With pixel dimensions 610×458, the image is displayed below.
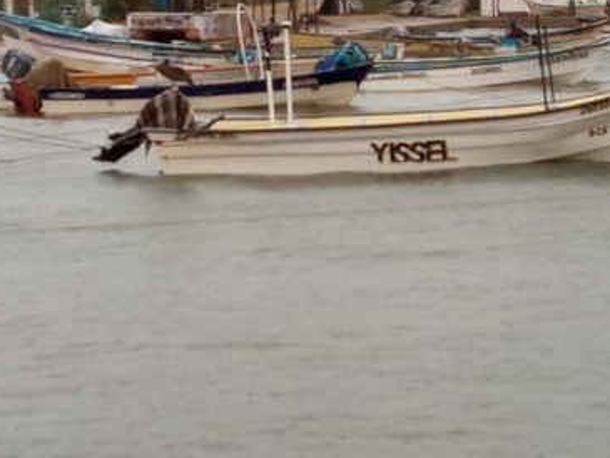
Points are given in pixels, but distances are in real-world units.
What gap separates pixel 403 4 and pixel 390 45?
27023 mm

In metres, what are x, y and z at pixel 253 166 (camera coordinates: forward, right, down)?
(23.15, -0.66, -0.81)

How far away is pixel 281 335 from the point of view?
553 inches

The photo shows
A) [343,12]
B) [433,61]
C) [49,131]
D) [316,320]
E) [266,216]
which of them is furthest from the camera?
[343,12]

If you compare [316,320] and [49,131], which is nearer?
[316,320]

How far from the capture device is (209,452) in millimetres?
10559

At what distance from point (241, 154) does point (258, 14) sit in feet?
90.0

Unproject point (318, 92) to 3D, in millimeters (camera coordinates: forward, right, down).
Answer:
(32033, 236, -2428)

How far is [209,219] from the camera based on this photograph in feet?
68.0

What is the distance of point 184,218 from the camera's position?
21.0 metres

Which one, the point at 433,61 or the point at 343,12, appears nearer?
the point at 433,61

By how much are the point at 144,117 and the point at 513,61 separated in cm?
1606

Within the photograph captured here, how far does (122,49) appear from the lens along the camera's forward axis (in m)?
40.4

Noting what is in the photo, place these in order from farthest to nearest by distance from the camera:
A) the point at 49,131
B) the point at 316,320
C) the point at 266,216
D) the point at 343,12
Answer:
the point at 343,12, the point at 49,131, the point at 266,216, the point at 316,320

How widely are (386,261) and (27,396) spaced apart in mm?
5884

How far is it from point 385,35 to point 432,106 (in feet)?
34.1

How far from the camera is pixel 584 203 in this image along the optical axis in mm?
20720

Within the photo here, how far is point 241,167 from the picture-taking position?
23197 millimetres

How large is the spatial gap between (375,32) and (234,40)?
7565mm

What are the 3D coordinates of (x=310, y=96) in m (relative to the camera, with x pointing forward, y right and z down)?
(32.11, 0.09, -2.37)

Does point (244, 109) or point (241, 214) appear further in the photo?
point (244, 109)

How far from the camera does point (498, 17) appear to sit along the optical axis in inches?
2604

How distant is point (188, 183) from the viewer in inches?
921
